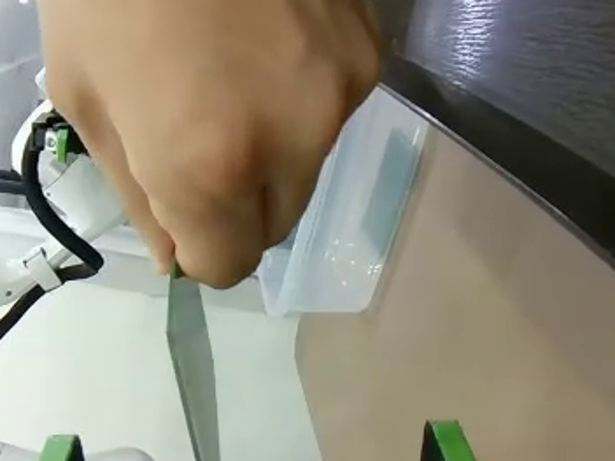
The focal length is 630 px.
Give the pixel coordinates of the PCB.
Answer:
[193,407]

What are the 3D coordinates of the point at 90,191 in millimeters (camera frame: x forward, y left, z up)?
(714, 255, 47)

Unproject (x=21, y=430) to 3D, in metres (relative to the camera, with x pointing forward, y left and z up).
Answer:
(1.920, 0.963, -0.678)

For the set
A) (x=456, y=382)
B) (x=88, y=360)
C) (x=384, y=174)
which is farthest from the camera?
(x=88, y=360)

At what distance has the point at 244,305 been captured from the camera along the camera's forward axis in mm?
1917

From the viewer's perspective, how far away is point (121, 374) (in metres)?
1.892

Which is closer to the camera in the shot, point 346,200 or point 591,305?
point 591,305

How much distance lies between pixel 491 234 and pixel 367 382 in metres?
0.239

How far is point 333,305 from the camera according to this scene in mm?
630

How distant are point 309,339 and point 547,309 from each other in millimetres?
508

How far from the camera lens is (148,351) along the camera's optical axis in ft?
6.162

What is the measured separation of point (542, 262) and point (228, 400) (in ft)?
5.769

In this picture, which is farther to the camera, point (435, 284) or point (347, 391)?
point (347, 391)

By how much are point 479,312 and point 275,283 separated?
0.294 meters

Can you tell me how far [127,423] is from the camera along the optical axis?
6.425 feet

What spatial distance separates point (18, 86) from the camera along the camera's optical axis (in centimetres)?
514.9

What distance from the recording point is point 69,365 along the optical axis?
185.7 cm

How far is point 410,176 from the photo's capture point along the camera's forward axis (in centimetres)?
59.5
